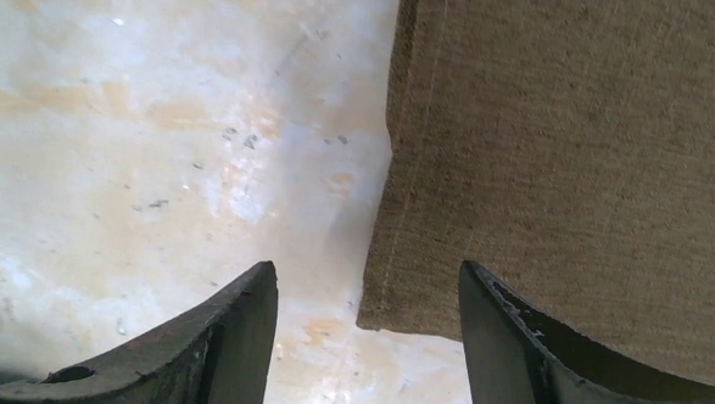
Range to pixel (244, 102)? Answer: From the viewpoint of this photo, pixel (244, 102) is 16 cm away.
How far is pixel (447, 359) from where the picture was taken? Answer: Pixel (447, 359) is at a depth of 20 cm.
Give the 3D distance separating pixel (295, 113) and pixel (408, 383). Answer: The direct distance between pixel (295, 113) and pixel (408, 383) works out to 11 cm.
What's the length of the vector from pixel (713, 248) to pixel (447, 359)? Answer: The real-world distance between pixel (713, 248) and pixel (447, 359) is approximately 10 cm.
